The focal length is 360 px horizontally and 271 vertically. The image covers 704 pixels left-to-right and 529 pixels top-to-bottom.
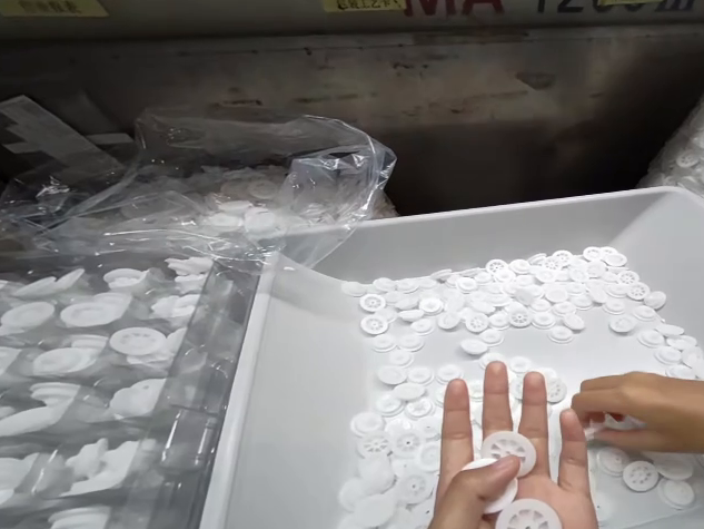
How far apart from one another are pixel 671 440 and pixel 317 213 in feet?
1.339

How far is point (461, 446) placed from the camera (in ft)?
0.533

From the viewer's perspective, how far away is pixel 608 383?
19.7cm

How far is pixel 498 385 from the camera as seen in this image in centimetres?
17.0

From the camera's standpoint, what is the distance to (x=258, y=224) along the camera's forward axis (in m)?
0.432

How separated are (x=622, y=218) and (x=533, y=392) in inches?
13.78

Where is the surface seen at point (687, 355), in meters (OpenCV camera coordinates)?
(0.311, 0.111, 0.246)

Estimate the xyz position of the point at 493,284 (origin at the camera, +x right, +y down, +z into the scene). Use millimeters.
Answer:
(158, 27, 398)

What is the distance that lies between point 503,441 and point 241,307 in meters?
0.271

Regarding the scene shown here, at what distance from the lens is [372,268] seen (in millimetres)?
454

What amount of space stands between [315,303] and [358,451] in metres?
0.185

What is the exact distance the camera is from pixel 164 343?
12.61 inches

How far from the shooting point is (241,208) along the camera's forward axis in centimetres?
43.5

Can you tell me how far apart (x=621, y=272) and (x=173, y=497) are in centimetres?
45.9

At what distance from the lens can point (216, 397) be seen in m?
0.289

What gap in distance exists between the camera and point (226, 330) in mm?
338

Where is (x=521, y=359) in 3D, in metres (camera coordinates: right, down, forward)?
(0.156, 0.122, 0.309)
